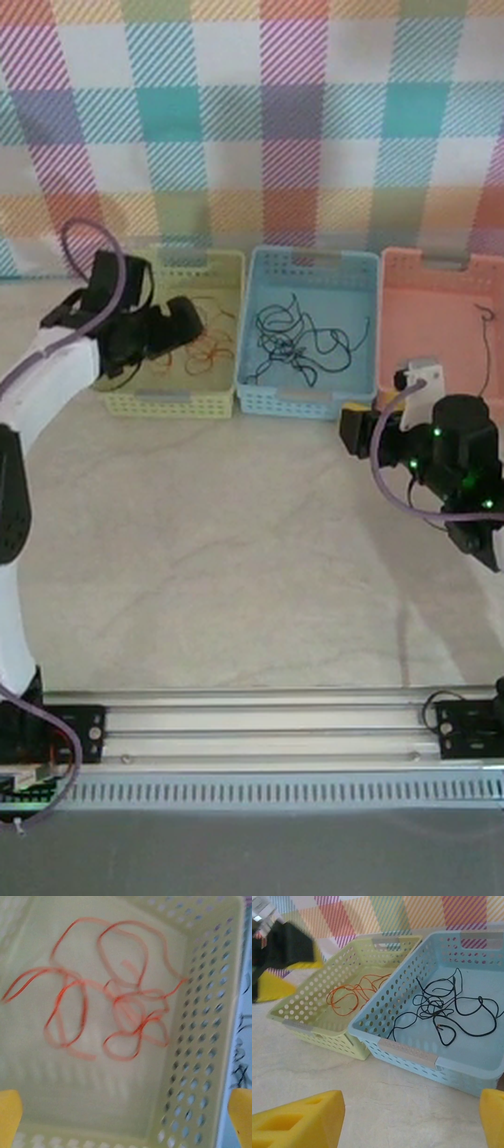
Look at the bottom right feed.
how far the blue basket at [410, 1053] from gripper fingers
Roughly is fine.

~5 in.

